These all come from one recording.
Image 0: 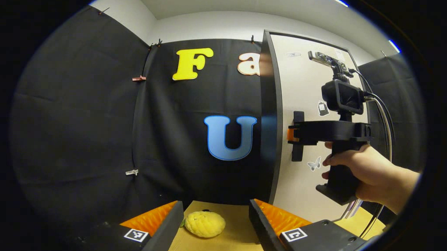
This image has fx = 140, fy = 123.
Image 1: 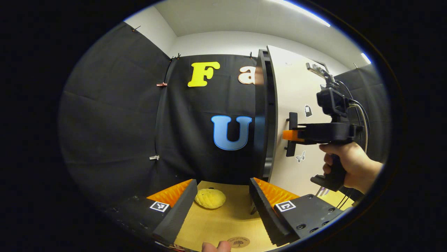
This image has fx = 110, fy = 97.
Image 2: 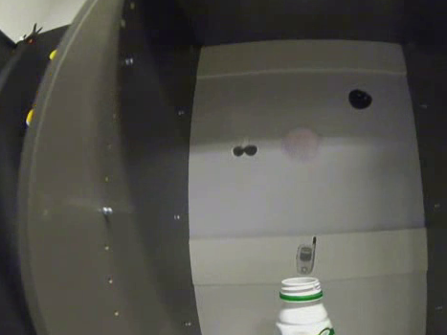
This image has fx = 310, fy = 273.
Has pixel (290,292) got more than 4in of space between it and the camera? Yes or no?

Yes

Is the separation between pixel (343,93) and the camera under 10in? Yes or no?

No

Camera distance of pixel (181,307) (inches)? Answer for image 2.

About 15in

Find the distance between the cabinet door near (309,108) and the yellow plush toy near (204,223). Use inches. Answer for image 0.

About 24in

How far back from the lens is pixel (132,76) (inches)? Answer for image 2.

About 12in

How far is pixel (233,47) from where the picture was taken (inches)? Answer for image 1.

About 35in

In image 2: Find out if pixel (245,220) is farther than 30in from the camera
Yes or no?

No

